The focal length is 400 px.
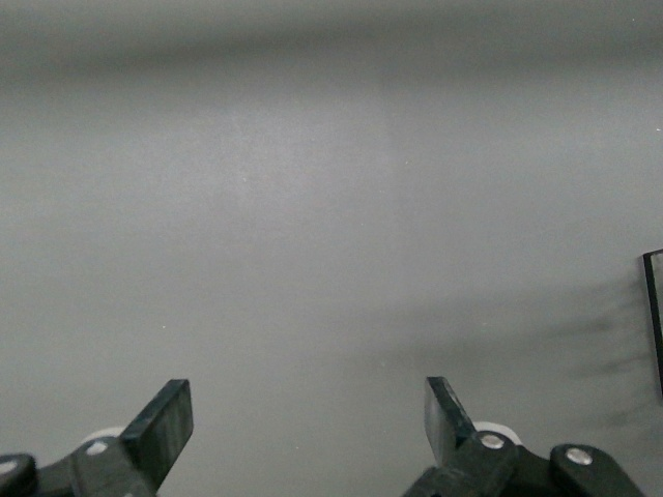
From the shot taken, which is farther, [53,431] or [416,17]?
[53,431]

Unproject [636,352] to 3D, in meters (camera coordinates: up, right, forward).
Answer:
(-0.145, 0.438, 0.578)

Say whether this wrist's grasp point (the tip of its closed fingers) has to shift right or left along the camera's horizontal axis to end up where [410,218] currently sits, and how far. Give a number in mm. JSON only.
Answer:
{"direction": "right", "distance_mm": 118}

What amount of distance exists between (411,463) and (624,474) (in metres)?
0.580

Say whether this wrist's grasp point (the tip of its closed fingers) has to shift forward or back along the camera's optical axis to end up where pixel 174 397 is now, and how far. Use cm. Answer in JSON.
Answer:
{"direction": "back", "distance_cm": 2.8}

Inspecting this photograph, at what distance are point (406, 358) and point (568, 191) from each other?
0.330 m

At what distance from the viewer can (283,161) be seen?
1.861 ft

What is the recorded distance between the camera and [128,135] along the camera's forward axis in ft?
1.870

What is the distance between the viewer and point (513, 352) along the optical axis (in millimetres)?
582

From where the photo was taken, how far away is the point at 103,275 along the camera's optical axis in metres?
0.589

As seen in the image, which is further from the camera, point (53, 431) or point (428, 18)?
point (53, 431)

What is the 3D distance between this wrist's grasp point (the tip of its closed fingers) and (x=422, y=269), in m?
0.434

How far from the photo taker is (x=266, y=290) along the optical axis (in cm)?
58.4

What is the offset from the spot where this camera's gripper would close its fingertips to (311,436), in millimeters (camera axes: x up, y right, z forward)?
(-214, -25, 438)

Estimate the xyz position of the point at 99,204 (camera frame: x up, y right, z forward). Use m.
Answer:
(0.071, -0.341, 0.580)

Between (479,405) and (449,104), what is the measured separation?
437 mm

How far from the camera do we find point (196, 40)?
55.6 cm

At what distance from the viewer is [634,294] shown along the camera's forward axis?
570mm

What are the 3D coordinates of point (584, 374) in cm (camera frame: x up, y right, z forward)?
(-17.8, 36.6, 58.2)

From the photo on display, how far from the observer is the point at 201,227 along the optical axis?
1.898 ft

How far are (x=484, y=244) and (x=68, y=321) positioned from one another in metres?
0.623

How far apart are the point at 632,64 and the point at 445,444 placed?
2.107 feet

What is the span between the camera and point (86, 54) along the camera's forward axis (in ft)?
1.843

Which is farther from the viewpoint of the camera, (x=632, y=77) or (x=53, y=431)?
(x=53, y=431)

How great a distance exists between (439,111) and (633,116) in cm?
26.6
